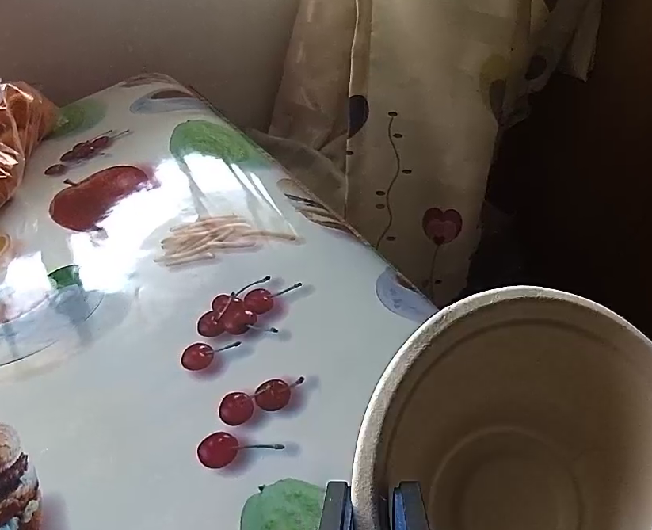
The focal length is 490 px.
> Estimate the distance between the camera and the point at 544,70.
75.4 cm
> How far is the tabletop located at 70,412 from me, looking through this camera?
21.7 cm
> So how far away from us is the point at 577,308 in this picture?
14.3 cm
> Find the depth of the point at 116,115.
45.0 cm
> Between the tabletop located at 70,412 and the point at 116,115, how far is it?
33.6 cm
